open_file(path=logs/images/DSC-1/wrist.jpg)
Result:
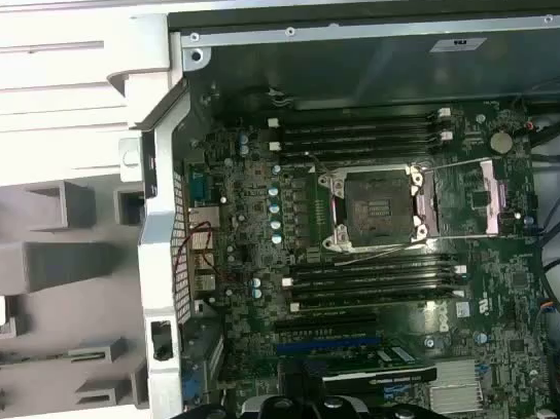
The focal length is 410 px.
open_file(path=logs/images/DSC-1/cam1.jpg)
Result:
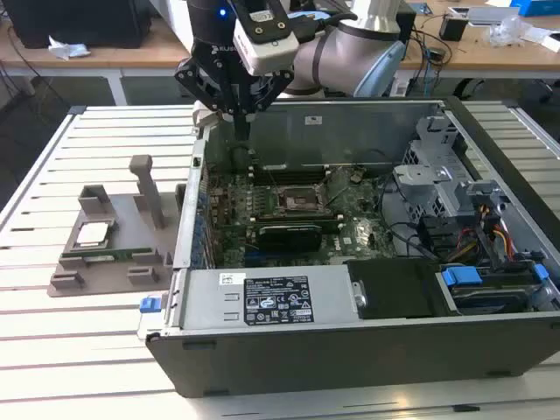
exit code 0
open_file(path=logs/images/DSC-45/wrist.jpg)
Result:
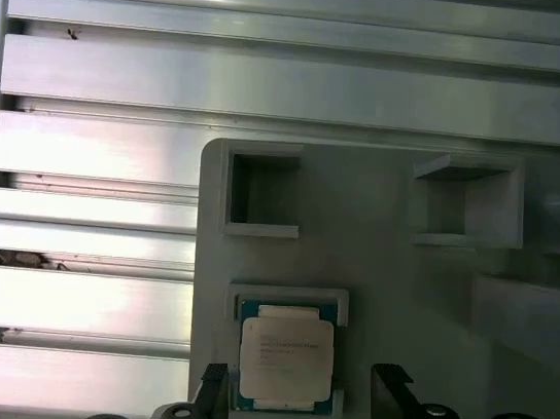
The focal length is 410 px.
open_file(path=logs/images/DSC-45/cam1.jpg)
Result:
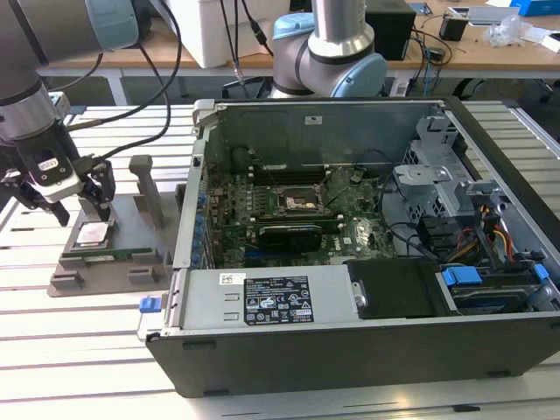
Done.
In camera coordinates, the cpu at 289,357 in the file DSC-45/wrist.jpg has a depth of 0.187 metres.
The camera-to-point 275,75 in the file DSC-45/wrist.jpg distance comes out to 0.214 metres.
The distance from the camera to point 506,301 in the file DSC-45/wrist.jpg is 0.182 metres.
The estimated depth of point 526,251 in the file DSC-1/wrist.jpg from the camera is 0.366 metres.
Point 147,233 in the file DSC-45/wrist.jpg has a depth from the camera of 0.208 metres.
